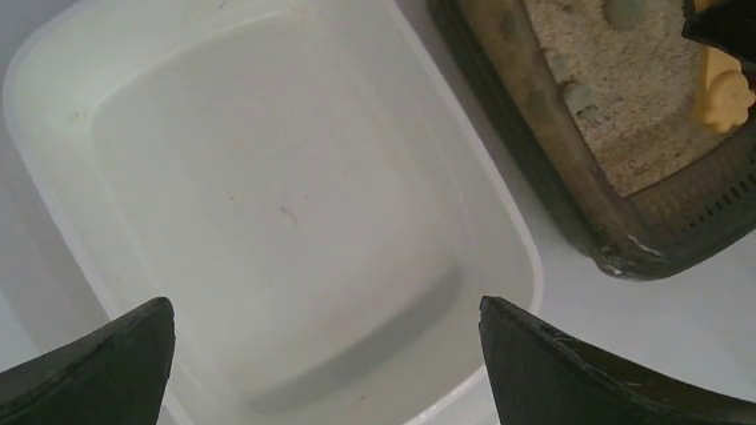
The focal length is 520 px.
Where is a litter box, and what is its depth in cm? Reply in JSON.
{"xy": [247, 145], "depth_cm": 42.6}
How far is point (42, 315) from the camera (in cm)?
39.3
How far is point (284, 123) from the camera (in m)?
0.43
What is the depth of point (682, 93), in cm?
48.1
